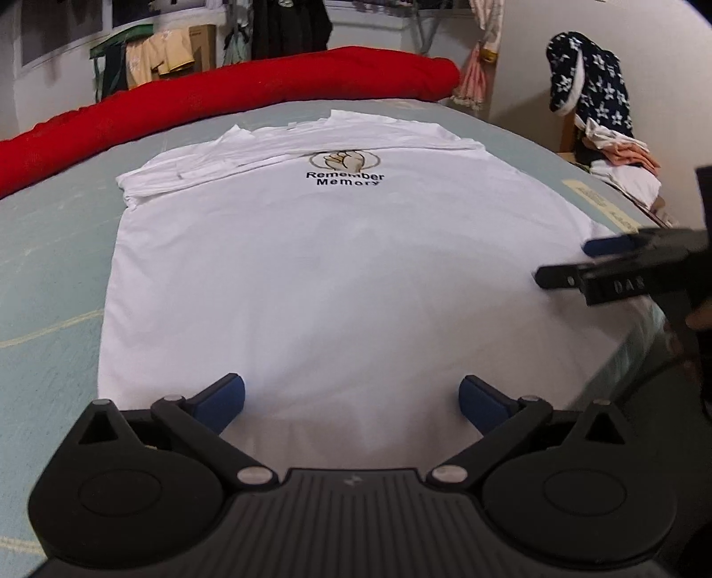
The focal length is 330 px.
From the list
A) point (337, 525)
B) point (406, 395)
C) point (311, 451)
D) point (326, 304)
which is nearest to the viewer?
point (337, 525)

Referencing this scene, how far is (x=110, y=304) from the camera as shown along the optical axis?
16.7cm

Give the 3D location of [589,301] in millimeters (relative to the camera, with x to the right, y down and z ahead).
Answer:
(138, 0, 158)

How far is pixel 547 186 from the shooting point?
0.368 metres

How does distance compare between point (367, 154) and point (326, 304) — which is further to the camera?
point (367, 154)

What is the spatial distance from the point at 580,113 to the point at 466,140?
3.087 ft

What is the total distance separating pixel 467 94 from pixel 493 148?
1.752 metres

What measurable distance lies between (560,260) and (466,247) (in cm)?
8.6

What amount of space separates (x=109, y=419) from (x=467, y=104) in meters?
2.312

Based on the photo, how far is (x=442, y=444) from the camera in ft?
0.412

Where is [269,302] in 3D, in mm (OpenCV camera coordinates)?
(-46, 1, 179)

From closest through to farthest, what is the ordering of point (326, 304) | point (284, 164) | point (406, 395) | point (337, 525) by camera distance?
1. point (337, 525)
2. point (406, 395)
3. point (326, 304)
4. point (284, 164)

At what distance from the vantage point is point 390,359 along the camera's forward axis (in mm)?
156

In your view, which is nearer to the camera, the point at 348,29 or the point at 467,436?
the point at 467,436

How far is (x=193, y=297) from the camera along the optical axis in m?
0.178

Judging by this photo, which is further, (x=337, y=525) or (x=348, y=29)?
(x=348, y=29)

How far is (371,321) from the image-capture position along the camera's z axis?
0.173 m

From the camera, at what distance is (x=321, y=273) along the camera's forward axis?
19.9 centimetres

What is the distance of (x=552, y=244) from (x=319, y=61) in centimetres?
75.1

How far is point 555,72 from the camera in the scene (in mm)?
810

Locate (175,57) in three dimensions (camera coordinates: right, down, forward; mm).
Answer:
(-896, -1222, 1149)

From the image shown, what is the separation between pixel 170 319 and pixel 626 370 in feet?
0.917

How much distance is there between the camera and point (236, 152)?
1.190 feet
